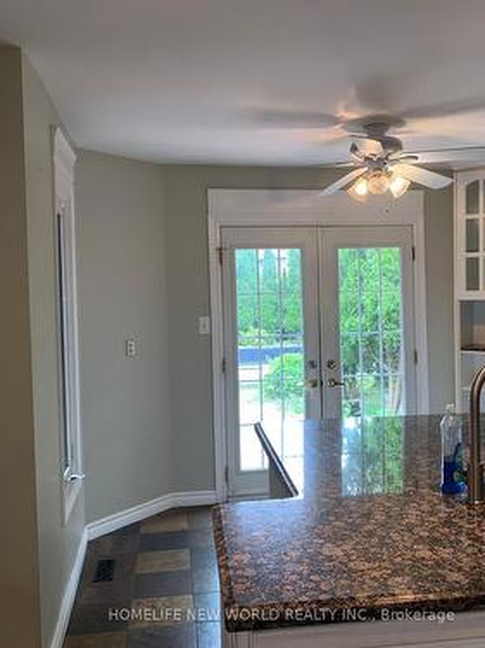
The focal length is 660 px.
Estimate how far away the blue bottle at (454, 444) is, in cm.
194.5
